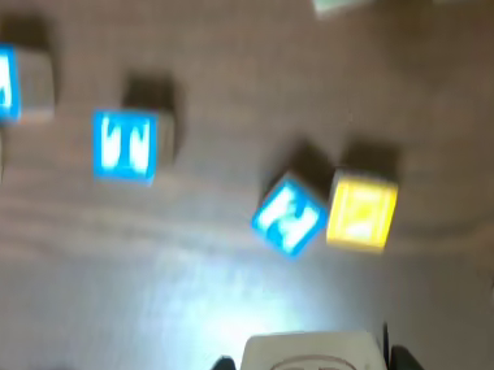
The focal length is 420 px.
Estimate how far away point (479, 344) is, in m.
0.27
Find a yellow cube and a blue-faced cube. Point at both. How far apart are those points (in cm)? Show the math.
Yellow cube: pixel (363, 195), depth ≈ 20.7 cm
Blue-faced cube: pixel (291, 216), depth ≈ 21.1 cm
Difference across the image ≈ 3.6 cm
Depth difference = 21.1 − 20.7 = 0.4 cm
Straight-line distance = √(difference across the image² + depth difference²) = √(3.6² + 0.4²) = 3.6 cm
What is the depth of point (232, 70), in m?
0.22
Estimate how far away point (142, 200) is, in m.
0.24
